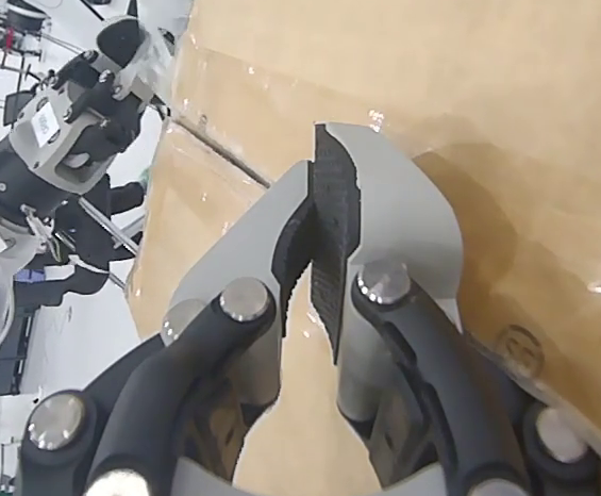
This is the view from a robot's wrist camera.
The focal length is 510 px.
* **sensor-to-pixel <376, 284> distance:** 0.086 m
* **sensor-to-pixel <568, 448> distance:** 0.070 m
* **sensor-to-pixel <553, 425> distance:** 0.073 m
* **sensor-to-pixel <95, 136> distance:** 0.311 m
